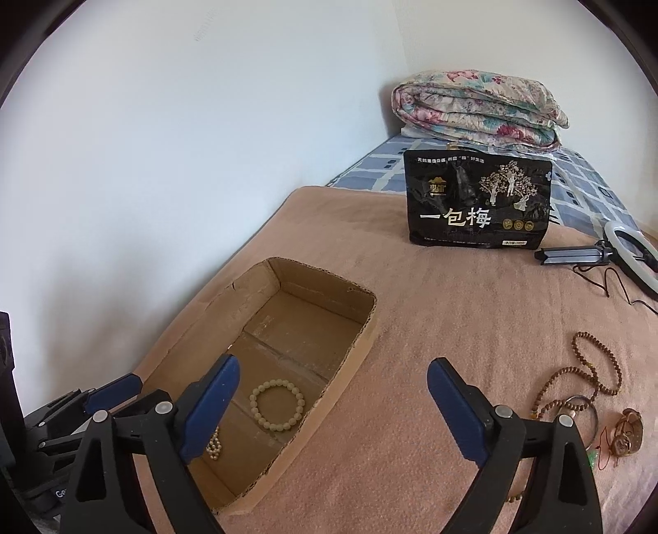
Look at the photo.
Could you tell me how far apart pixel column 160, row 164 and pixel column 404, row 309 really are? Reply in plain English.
As the crow flies, pixel column 160, row 164 to pixel column 404, row 309 is 420 mm.

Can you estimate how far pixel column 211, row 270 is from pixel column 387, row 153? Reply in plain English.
Taking depth into account, pixel column 387, row 153 and pixel column 211, row 270 are 705 mm apart.

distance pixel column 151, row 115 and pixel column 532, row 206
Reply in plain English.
The distance from pixel column 151, row 115 to pixel column 532, row 206 is 594 mm.

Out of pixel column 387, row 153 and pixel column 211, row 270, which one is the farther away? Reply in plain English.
Of pixel column 387, row 153 and pixel column 211, row 270, the one farther from the camera is pixel column 387, row 153.

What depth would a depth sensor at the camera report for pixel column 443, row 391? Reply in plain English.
Pixel column 443, row 391 has a depth from the camera of 90 mm.

